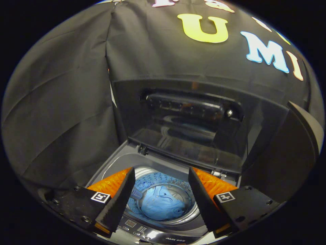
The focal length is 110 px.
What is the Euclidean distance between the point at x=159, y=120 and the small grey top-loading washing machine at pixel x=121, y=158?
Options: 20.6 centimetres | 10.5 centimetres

20.6 centimetres

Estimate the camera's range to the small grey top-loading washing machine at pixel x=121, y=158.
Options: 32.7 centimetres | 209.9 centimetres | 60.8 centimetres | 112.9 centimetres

32.7 centimetres

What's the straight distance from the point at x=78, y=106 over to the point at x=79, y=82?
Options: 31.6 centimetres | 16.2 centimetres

16.2 centimetres

